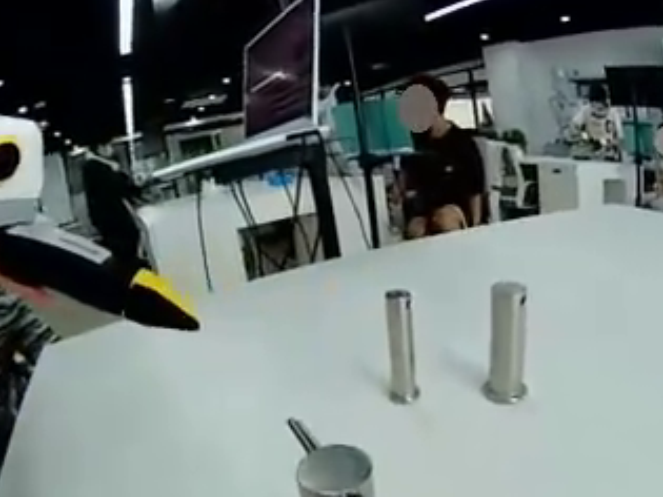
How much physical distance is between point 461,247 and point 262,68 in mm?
519

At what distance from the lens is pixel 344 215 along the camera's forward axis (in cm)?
213.7

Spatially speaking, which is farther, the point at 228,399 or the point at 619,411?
the point at 228,399

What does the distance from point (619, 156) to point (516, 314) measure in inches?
170.87

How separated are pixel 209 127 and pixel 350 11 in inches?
152.84

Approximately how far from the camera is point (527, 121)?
5.542 meters

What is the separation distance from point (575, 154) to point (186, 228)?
13.899 feet

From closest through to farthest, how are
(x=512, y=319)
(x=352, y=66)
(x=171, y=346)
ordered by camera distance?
1. (x=512, y=319)
2. (x=171, y=346)
3. (x=352, y=66)

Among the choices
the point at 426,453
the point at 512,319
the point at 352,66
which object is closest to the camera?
the point at 426,453

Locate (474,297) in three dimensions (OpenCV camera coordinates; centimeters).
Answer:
(13.1, 4.0, 39.1)

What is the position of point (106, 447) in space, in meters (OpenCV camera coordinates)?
(-0.133, 0.112, 0.218)

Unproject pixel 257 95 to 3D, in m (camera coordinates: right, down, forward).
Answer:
(-0.135, -0.309, 0.843)

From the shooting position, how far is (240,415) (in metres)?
0.241

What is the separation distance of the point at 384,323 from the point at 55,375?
295 millimetres

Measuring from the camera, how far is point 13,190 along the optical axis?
7.84 inches

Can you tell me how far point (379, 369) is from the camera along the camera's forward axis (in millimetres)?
280

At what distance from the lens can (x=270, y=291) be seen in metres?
0.485

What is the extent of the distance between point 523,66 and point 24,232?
6.515 meters

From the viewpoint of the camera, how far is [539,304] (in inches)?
14.08

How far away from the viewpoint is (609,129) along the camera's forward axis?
372.4 centimetres

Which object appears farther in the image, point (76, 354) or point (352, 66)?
point (352, 66)

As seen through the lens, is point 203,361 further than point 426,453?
Yes

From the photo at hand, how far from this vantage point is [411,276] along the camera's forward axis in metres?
0.472
